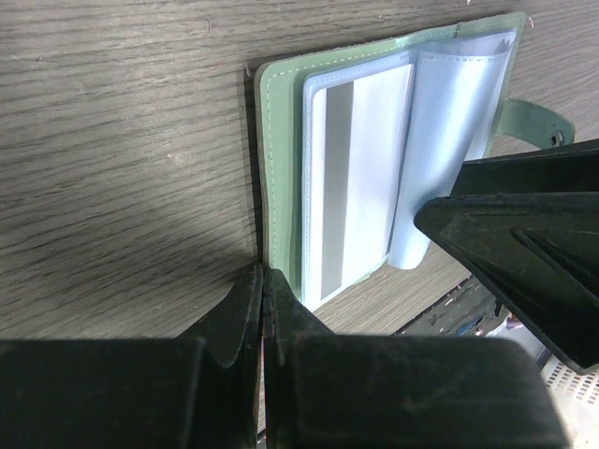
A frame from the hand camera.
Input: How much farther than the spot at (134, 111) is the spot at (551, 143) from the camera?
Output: about 125 mm
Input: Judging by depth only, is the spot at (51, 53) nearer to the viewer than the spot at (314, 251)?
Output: yes
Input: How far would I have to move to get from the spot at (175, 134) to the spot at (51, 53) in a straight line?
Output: about 34 mm
